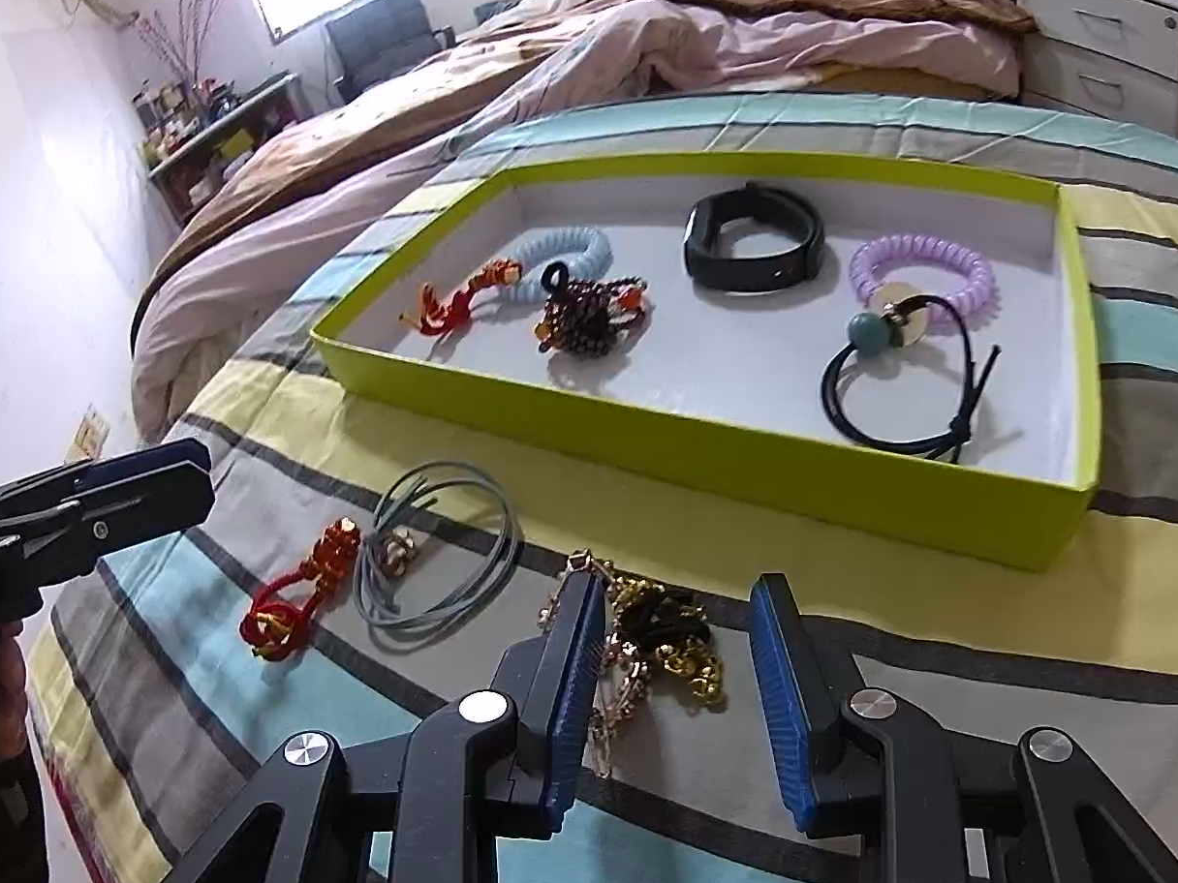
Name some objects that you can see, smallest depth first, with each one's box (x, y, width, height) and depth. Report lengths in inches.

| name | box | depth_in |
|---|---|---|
| gold chain bracelet | [539, 551, 186, 225] | 5.1 |
| red braided bracelet | [239, 518, 122, 143] | 5.9 |
| gray cord loop | [354, 460, 168, 193] | 6.7 |
| black cord bracelet | [821, 294, 179, 169] | 6.8 |
| green shallow box | [312, 152, 788, 418] | 7.2 |
| dark beaded bracelet | [535, 261, 113, 96] | 7.8 |
| purple coil hair tie | [849, 234, 148, 86] | 7.9 |
| black smart wristband | [684, 183, 141, 110] | 9.1 |
| red braided bracelet | [399, 259, 125, 77] | 9.3 |
| light blue coil hair tie | [498, 227, 114, 78] | 9.7 |

